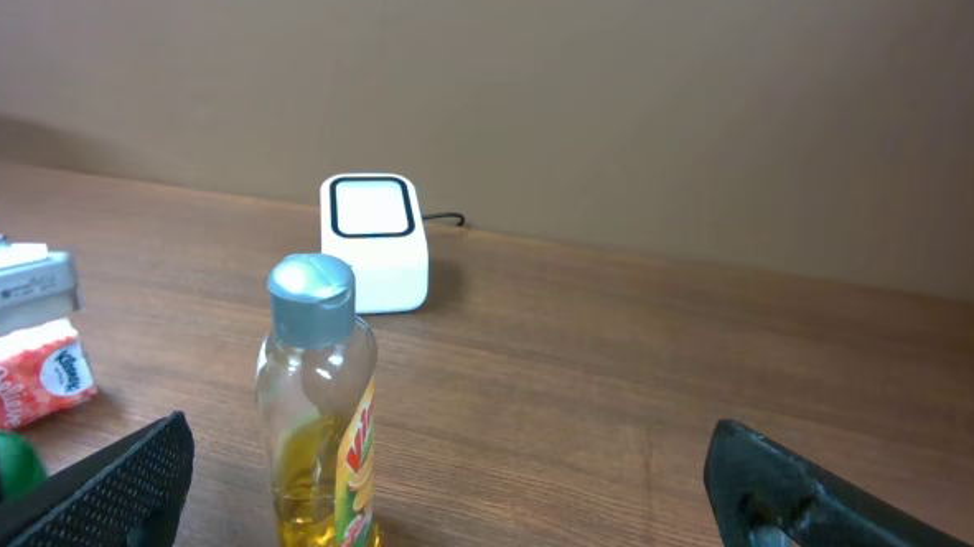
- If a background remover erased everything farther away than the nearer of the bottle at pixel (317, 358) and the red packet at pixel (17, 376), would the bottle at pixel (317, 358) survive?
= yes
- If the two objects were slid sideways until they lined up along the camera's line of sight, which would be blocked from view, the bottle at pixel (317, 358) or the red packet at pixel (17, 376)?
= the red packet
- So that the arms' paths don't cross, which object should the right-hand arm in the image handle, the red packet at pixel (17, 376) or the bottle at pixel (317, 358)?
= the bottle
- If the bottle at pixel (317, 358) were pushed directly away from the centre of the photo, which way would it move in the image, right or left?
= left
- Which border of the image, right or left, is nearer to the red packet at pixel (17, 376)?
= left
